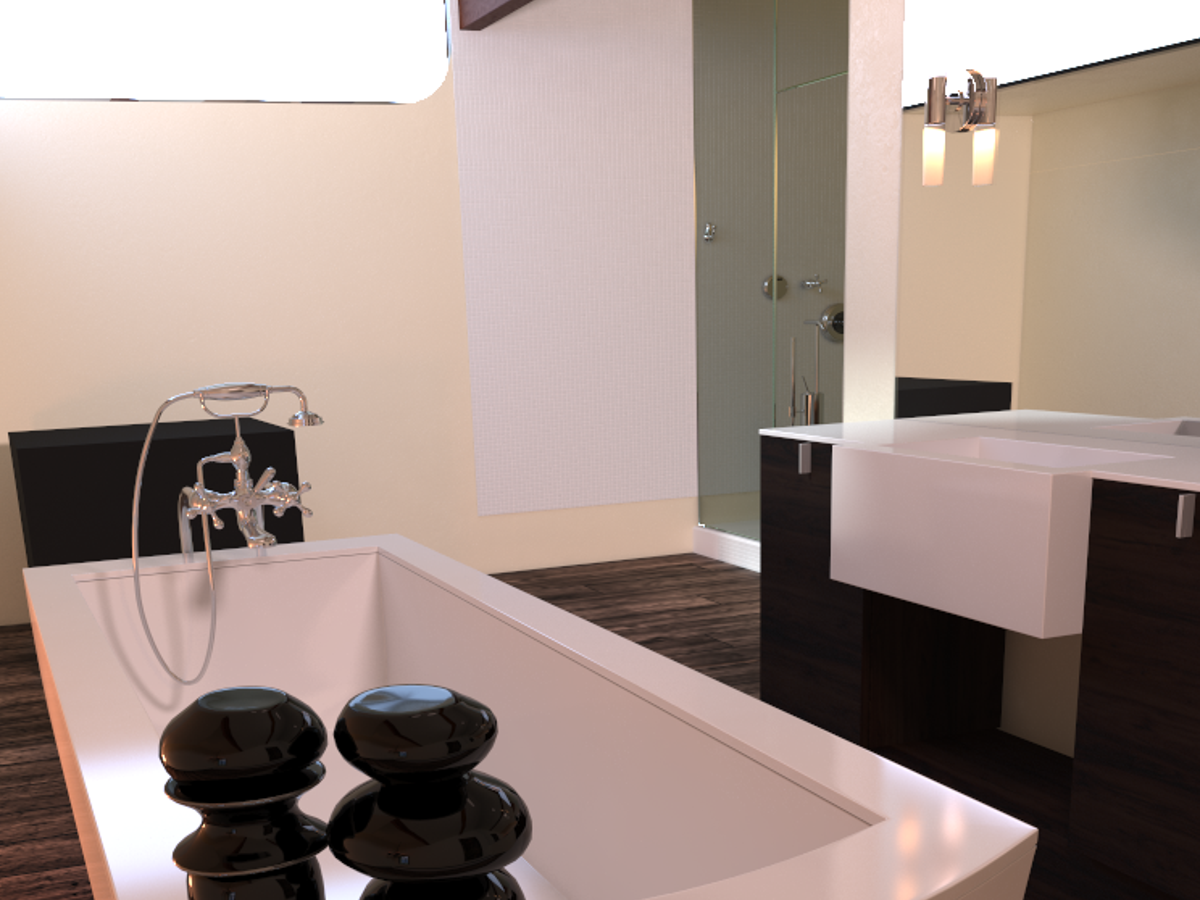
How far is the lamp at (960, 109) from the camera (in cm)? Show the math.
Edges: (979, 72), (974, 184)
Physical size ≈ 23.0 cm
Size in pixels = √((979 - 974)² + (184 - 72)²) = 112 px
Focal length ≈ 1430 px
Distance from the camera = focal length · physical size / size in pixels = 1430 · 23.0 / 112 = 293.7 cm
